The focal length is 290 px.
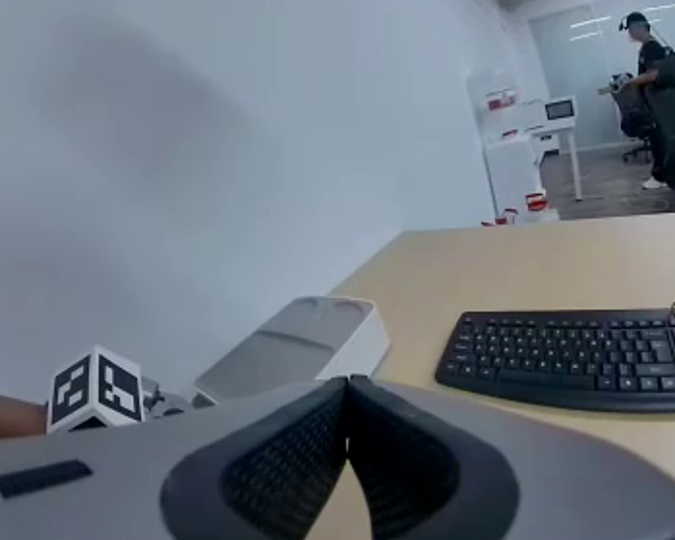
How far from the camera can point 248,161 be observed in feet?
1.877

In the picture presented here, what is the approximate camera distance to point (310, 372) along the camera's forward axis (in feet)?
1.198

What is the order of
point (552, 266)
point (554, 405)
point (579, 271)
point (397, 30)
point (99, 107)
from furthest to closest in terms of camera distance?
point (397, 30)
point (552, 266)
point (579, 271)
point (99, 107)
point (554, 405)

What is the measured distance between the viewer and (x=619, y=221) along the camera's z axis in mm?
506

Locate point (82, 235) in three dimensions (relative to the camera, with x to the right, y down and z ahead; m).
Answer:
(-0.392, -0.042, 0.371)

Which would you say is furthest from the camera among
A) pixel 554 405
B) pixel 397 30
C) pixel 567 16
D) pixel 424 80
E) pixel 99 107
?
pixel 567 16

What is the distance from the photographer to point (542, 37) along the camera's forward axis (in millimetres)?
2969

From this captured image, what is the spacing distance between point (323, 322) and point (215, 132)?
413 millimetres

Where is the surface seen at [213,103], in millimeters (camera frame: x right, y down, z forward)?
(-251, -323, 503)

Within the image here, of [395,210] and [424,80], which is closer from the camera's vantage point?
[395,210]

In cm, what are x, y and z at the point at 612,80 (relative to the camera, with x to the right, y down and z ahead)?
(394.0, -259.8, 264.9)

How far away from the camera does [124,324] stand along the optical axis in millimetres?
425

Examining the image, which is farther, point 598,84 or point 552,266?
point 598,84

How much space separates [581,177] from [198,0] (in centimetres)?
387.1

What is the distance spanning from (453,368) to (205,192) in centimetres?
50.6

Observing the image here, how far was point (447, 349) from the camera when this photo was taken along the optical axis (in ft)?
1.315

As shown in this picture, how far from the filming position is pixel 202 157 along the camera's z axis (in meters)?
0.500

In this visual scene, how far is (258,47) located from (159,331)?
0.634m

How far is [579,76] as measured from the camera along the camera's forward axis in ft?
9.632

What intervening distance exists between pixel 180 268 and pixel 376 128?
0.716 meters

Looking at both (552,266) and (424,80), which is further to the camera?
(424,80)

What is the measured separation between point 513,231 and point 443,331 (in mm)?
405

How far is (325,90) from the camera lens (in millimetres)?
711
